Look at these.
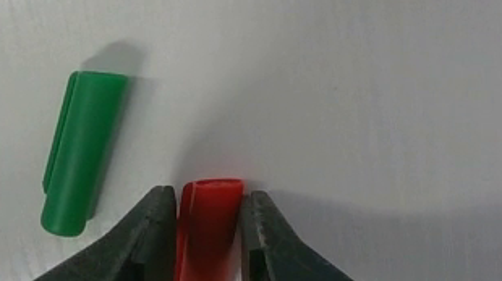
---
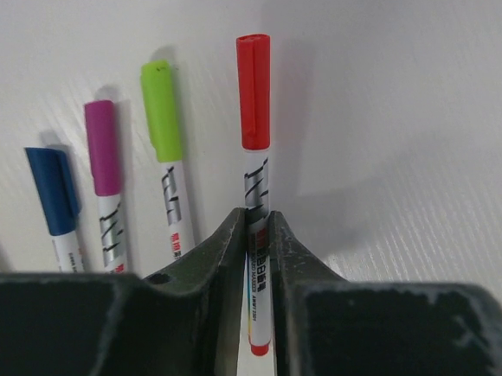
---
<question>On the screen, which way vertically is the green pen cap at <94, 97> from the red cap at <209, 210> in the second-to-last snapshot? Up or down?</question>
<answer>up</answer>
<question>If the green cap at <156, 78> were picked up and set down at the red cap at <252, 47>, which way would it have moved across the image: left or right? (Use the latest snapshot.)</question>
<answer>right</answer>
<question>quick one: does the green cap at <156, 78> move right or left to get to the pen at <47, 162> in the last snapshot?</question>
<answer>left</answer>
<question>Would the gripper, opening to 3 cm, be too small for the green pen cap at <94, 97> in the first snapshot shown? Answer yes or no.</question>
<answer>No</answer>
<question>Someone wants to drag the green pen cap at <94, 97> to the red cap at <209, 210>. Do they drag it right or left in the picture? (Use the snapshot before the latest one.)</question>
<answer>right</answer>
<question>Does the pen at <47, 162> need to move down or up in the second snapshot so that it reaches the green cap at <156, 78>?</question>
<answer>up</answer>
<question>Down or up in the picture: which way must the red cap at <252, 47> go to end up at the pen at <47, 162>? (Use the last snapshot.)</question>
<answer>down</answer>
